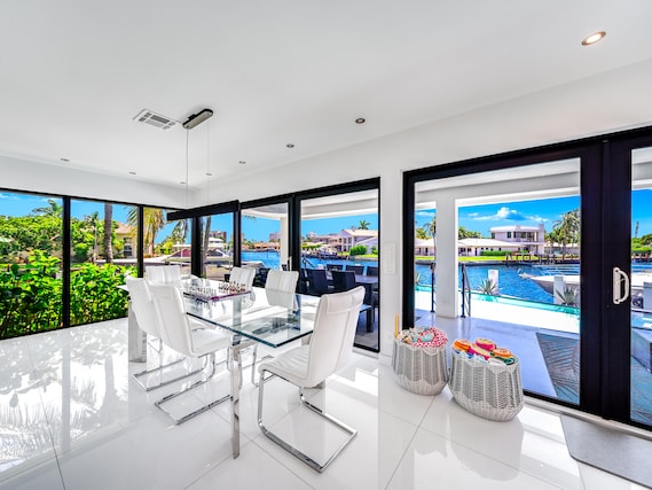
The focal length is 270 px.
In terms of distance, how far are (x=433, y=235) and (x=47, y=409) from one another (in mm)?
5012

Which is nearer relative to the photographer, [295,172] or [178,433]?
[178,433]

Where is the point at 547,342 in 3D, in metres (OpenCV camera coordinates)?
(2.41, 1.06, 3.03)

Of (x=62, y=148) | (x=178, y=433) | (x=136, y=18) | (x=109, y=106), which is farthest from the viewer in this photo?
(x=62, y=148)

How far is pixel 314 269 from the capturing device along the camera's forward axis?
429 centimetres

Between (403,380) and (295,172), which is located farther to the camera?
(295,172)

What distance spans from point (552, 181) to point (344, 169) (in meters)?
2.12

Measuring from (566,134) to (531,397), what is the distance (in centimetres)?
221

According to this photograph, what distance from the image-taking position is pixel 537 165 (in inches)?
96.3

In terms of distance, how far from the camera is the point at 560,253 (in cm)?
241

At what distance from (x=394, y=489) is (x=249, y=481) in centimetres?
83

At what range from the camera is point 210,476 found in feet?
5.16

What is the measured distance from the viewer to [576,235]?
229cm

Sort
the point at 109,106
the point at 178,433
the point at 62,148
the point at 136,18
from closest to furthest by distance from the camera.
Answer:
the point at 136,18
the point at 178,433
the point at 109,106
the point at 62,148

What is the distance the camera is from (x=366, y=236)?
3718 mm

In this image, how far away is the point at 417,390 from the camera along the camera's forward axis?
8.09ft

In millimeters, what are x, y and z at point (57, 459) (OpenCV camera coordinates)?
(-1716, 1368, 1687)

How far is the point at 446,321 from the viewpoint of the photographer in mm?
4237

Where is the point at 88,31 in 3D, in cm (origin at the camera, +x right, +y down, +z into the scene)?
(-144, -129, 160)

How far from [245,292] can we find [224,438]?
1537mm

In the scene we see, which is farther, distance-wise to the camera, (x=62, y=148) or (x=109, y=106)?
(x=62, y=148)

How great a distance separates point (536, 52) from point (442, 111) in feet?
2.72

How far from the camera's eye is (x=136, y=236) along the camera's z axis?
5154mm
